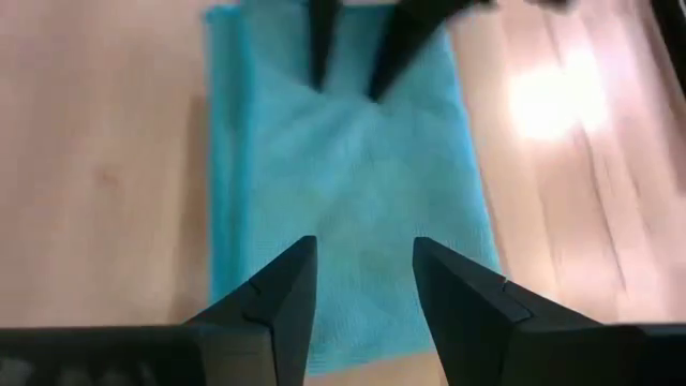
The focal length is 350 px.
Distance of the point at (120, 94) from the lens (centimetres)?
Depth: 17.5 centimetres.

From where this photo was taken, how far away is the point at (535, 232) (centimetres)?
22.0 centimetres or so.

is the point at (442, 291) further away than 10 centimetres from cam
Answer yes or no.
no

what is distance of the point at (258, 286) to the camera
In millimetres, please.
The depth is 71 millimetres.

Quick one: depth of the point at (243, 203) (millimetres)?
Roughly 170 millimetres from the viewpoint.

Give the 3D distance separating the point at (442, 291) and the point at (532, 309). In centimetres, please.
Estimated: 2.5 centimetres.

